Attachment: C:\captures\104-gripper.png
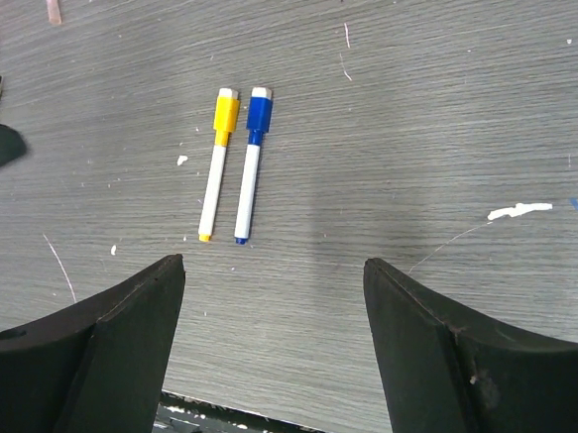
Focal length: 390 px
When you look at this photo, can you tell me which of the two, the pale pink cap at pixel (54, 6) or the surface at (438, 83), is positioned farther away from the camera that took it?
The pale pink cap at pixel (54, 6).
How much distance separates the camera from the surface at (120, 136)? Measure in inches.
13.2 inches.
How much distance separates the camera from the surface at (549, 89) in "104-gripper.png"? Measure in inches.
8.3 inches.
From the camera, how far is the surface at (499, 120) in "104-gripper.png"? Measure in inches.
8.7 inches.
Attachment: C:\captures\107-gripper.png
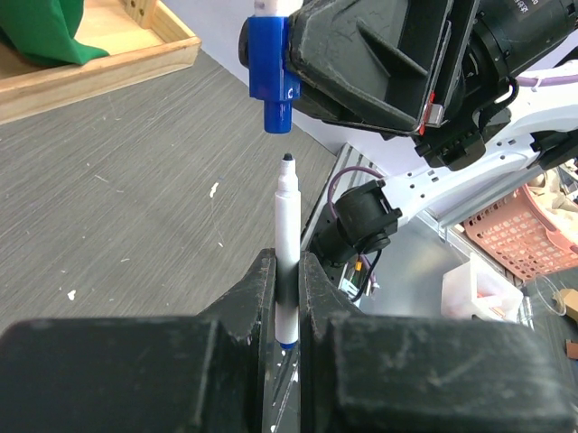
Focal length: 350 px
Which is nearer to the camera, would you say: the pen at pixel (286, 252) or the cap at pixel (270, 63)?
The cap.
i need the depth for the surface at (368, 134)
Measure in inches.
30.3 inches.
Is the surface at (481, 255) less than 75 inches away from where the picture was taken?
Yes.
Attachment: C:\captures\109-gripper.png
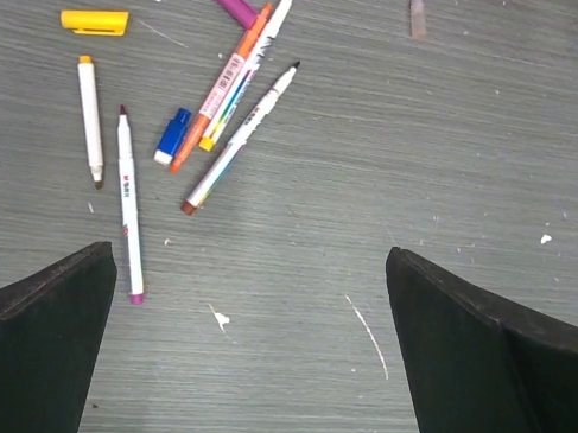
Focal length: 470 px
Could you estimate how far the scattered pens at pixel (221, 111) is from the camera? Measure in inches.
12.4 inches.
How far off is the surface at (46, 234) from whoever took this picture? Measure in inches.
11.9 inches.
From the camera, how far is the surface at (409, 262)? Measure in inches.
5.2 inches.
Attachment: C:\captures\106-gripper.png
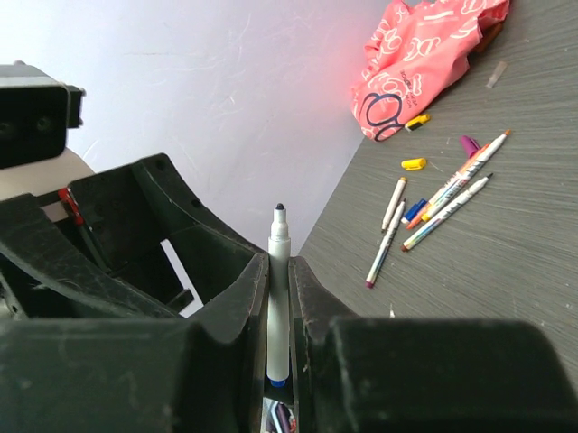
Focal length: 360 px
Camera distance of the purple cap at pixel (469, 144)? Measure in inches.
16.8 inches.
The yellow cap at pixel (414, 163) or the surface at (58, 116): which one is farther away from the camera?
The yellow cap at pixel (414, 163).
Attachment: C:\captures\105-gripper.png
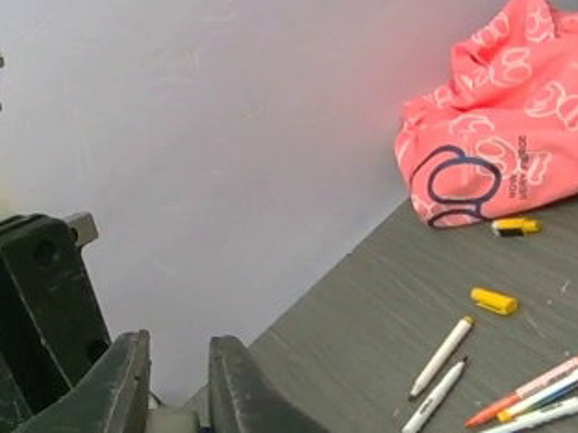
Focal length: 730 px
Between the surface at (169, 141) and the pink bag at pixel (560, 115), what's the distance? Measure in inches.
14.4 inches.
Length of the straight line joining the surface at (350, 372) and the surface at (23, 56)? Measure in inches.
16.8 inches.
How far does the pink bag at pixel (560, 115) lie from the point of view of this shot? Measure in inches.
26.4 inches.
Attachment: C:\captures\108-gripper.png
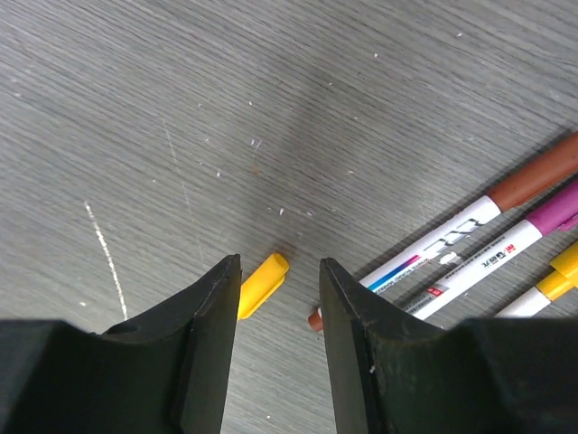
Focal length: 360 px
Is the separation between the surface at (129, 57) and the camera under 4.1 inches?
No.
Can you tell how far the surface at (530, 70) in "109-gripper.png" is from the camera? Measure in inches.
15.3 inches.
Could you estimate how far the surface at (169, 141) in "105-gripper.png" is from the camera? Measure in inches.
29.7 inches.
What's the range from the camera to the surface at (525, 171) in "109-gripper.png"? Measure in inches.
15.6 inches.
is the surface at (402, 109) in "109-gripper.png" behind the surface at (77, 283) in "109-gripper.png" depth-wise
Yes.
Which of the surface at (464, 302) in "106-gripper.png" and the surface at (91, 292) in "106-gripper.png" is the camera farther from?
The surface at (464, 302) in "106-gripper.png".
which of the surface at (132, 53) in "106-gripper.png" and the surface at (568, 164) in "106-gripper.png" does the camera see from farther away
The surface at (132, 53) in "106-gripper.png".
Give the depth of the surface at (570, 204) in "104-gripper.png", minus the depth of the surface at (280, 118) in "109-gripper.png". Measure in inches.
-5.0 inches.
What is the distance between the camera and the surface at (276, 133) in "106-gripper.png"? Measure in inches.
28.4 inches.
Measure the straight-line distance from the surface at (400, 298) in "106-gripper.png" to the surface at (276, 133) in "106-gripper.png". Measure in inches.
17.0 inches.
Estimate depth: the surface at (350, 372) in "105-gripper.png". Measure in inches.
26.4 inches.
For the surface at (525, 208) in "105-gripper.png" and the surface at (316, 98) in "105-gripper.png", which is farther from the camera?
The surface at (316, 98) in "105-gripper.png".
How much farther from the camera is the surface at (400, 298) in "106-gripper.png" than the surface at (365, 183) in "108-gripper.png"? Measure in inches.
10.3 inches.
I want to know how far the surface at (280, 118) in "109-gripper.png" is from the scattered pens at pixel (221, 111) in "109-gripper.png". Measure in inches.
1.8 inches.
